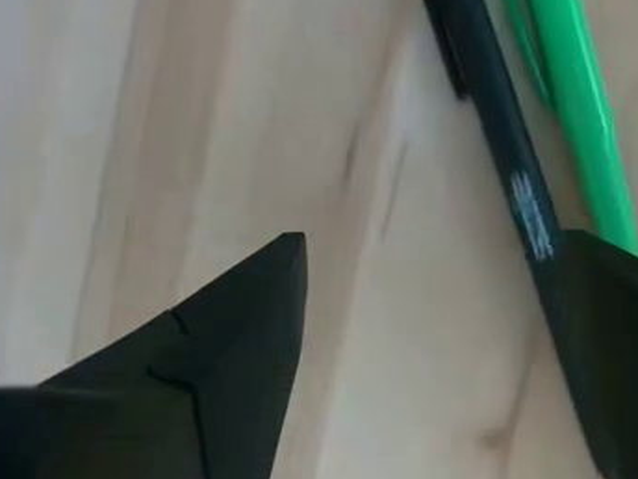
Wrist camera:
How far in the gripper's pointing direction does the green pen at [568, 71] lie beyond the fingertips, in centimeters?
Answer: The green pen at [568, 71] is 4.8 centimeters ahead.
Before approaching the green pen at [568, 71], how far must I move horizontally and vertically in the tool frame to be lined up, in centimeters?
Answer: Move the gripper 3.2 centimeters right and 2.6 centimeters up.
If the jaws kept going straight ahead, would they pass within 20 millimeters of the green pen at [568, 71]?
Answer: Nope.
